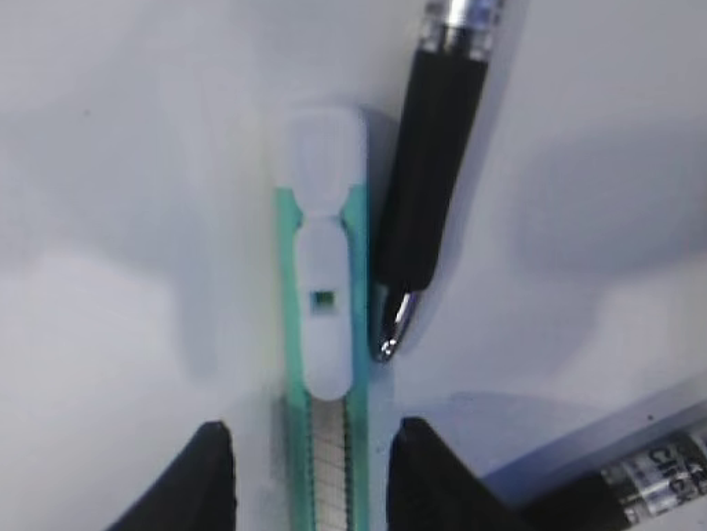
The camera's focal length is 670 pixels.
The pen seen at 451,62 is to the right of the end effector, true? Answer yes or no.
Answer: Yes
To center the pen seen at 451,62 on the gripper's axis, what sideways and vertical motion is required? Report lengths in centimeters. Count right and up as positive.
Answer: 2.3, 6.3
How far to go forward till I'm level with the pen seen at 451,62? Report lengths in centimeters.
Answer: 1.0
